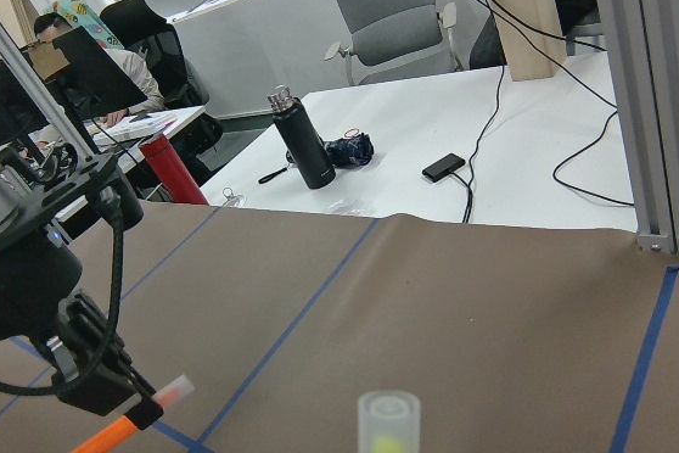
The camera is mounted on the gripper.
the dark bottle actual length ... 0.23 m.
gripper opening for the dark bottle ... 0.07 m.
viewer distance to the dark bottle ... 1.17 m.
